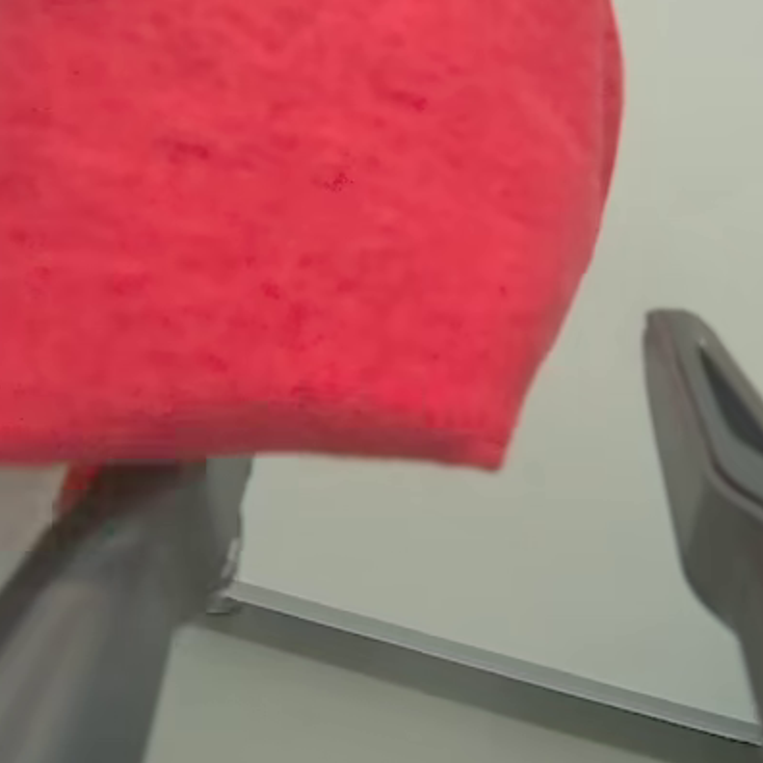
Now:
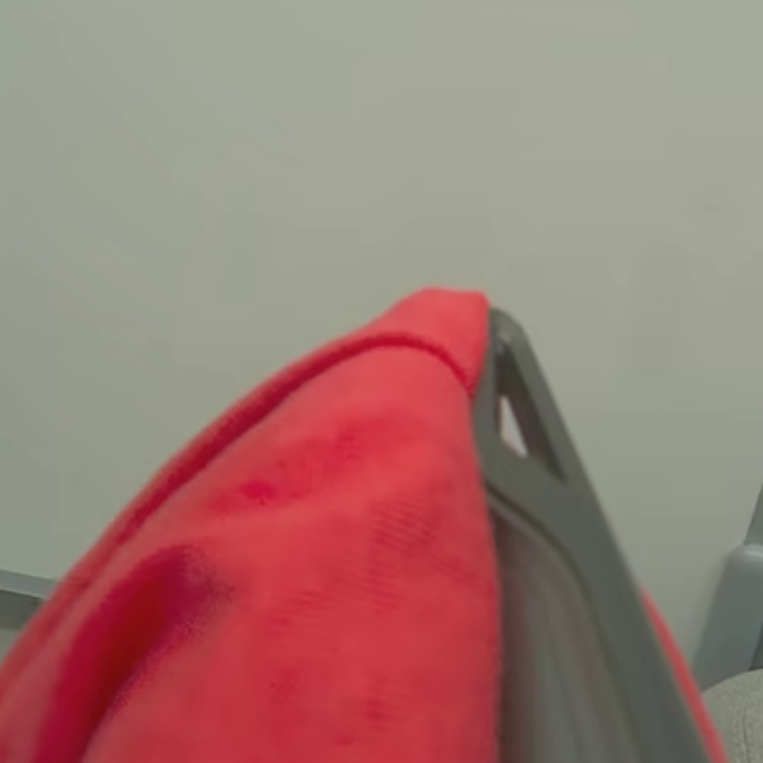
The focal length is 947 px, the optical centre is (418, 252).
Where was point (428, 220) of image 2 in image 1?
[599, 251]
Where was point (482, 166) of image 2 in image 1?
[655, 201]
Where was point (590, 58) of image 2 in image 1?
out of view
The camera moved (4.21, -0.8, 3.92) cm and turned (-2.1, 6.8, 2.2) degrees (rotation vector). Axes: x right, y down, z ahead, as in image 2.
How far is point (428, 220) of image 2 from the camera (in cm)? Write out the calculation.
In image 1: (599, 251)
Lens distortion: small
Without the rotation = (599, 251) rotated by (2.1, -6.8, -2.2) degrees = (484, 212)
Shift in x = 484 - 428 = 56 px
Pixels from centre = 484 - 418 = 66 px
Depth = (focal length * move right - pixels from centre * move ahead) / shift = (947 * 4.21 - 66 * 3.92) / 56 = (3986.87 - 258.72) / 56 = 3728.15 / 56 = 66.6 cm
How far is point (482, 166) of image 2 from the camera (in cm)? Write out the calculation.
In image 1: (655, 201)
Lens distortion: small
Without the rotation = (655, 201) rotated by (2.1, -6.8, -2.2) degrees = (536, 161)
Shift in x = 536 - 482 = 54 px
Pixels from centre = 536 - 418 = 118 px
Depth = (focal length * move right - pixels from centre * move ahead) / shift = (947 * 4.21 - 118 * 3.92) / 54 = (3986.87 - 462.56) / 54 = 3524.31 / 54 = 65.3 cm
